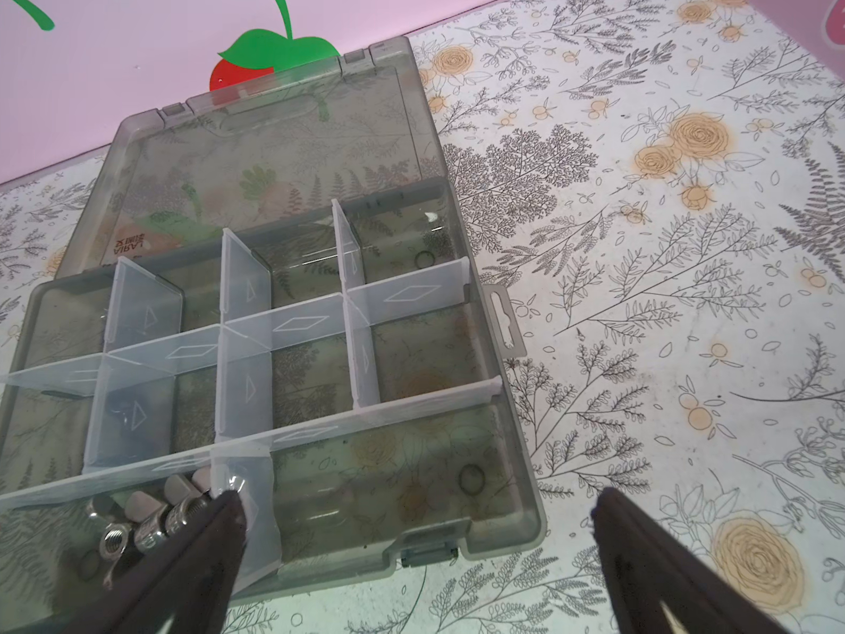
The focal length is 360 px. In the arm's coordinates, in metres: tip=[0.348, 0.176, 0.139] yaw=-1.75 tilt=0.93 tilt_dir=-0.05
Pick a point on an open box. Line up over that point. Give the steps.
Open box: at (528, 481)
Going straight down, the gripper lands at: (454, 499)
Error right in the picture ≈ 0.038 m
Error up in the picture ≈ 0.009 m
Picture right, in the arm's axes = (cos(yaw), sin(yaw)) = (cos(-1.75), sin(-1.75)) = (-0.178, -0.984)
Picture up, in the arm's axes = (-sin(yaw), cos(yaw)) = (0.984, -0.178)
Move = error right * picture right + error up * picture up = 0.038 * (-0.178, -0.984) + 0.009 * (0.984, -0.178) = (0.002, -0.039) m
Goal = tip + move = (0.348, 0.176) + (0.002, -0.039) = (0.350, 0.137) m
Length of the move = sqrt(0.002^2 + (-0.039)^2) = 0.039 m
Lined up before the move (within 0.02 m)? 0.039 >= 0.02, so no
